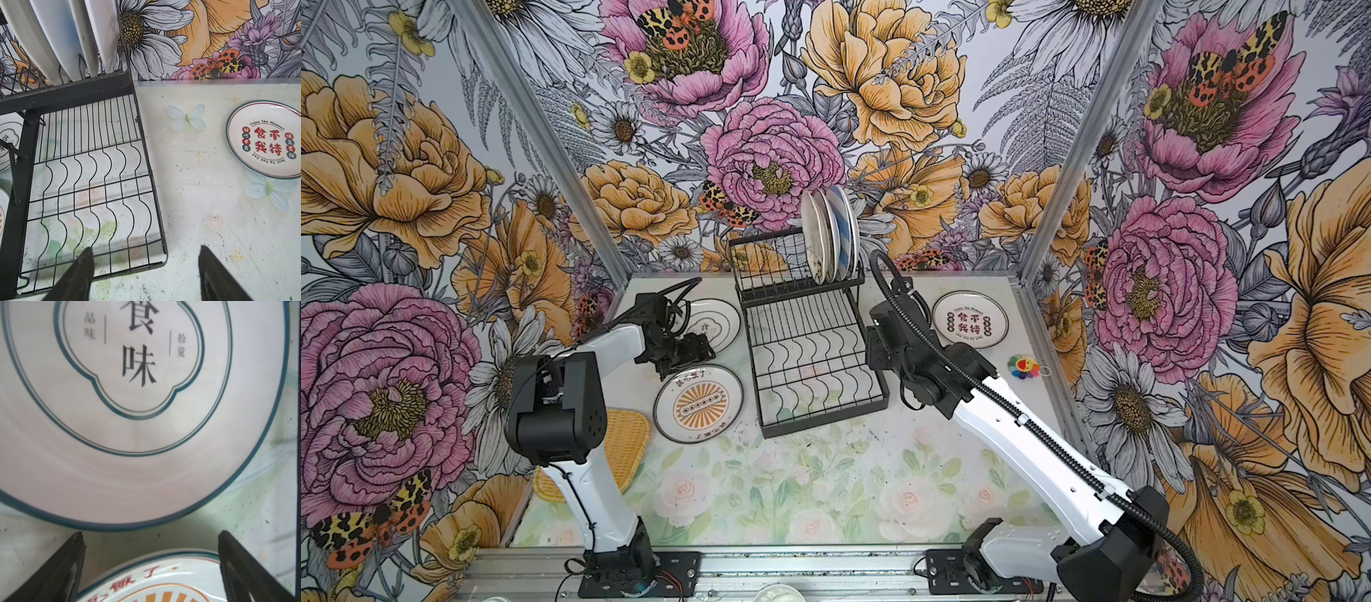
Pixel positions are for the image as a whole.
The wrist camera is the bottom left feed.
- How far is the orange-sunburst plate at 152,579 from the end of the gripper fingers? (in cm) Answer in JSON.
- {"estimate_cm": 3.5}
